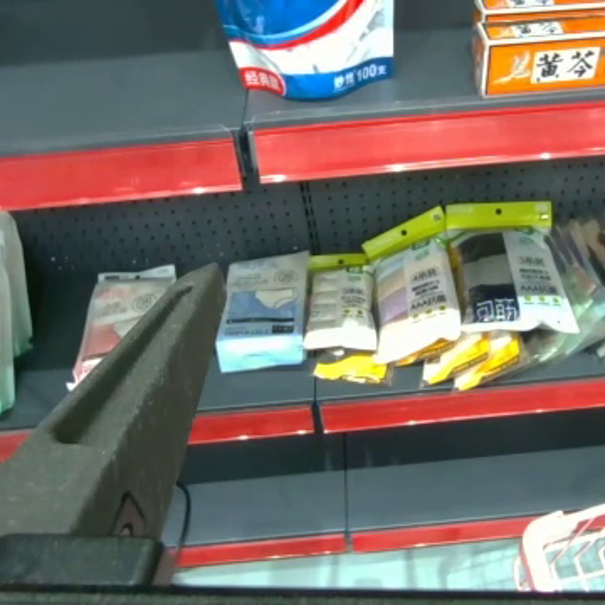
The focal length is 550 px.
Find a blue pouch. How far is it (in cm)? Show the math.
Location: (311, 37)
Edge pixels: (231, 49), (392, 49)
Apparent size = 392 - 231 = 161 px
True size ≈ 12.2 cm
Distance from the camera = focal length × true size / apparent size = 550 × 12.2 / 161 = 41.7 cm
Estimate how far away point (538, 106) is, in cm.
40.2
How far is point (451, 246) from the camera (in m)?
0.79
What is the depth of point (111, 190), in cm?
41.5
